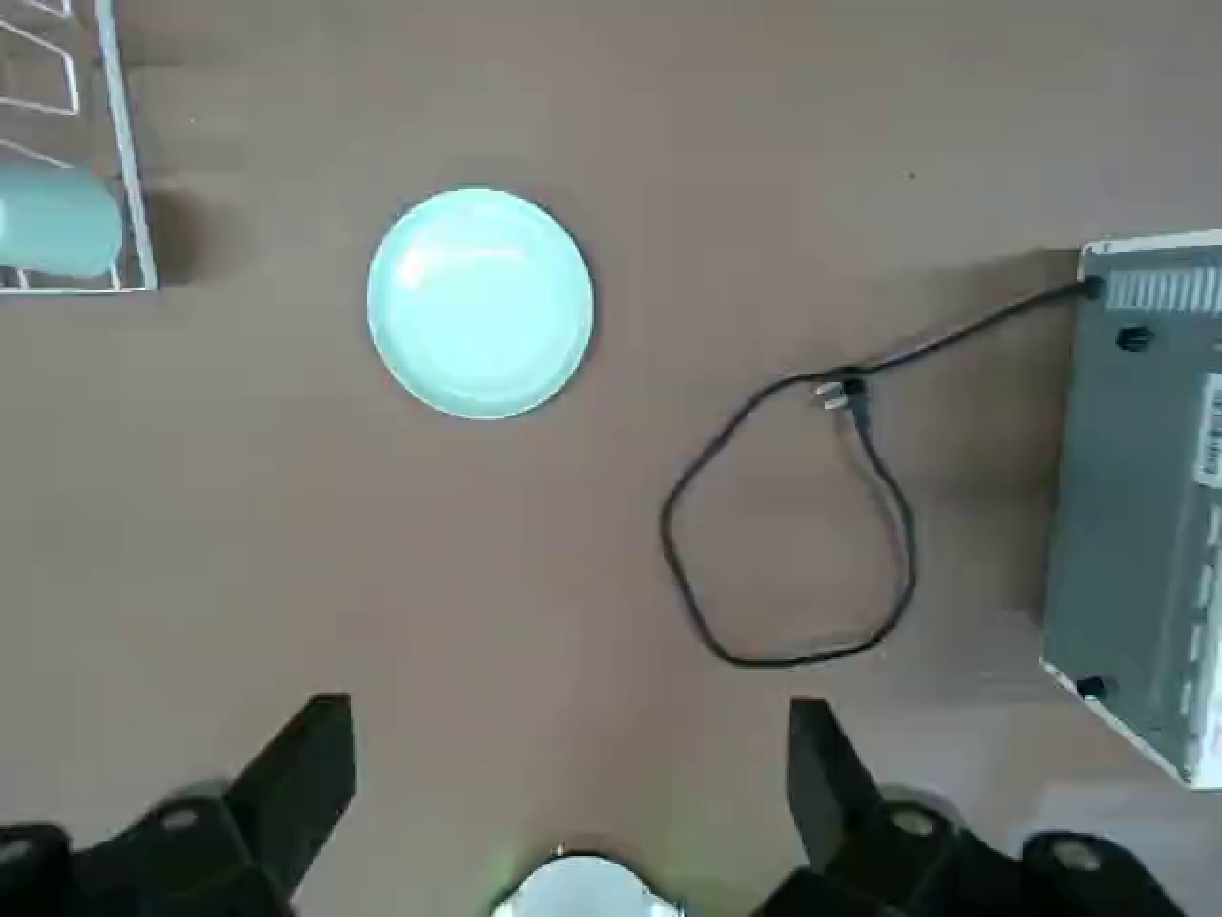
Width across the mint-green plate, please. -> 0.18m
